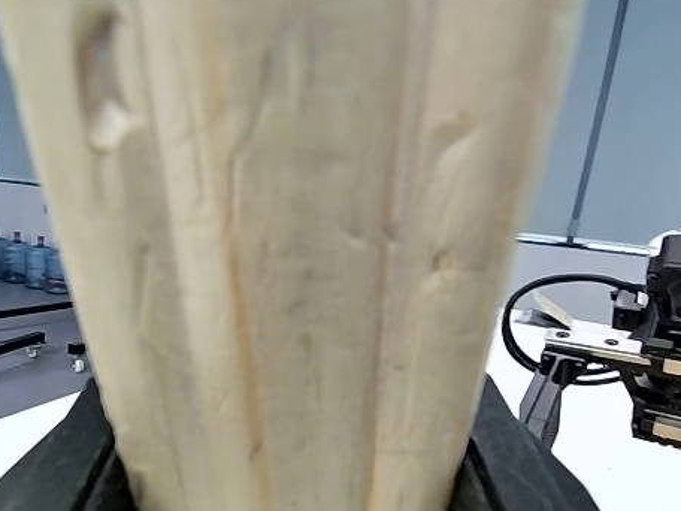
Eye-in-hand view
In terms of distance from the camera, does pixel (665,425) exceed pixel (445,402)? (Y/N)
Y
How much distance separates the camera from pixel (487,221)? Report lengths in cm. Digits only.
5.0
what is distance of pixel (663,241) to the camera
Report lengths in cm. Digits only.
18.9
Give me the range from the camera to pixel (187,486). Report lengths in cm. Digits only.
5.7
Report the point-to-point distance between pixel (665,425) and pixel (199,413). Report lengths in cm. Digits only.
20.3
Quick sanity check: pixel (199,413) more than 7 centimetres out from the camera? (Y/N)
N
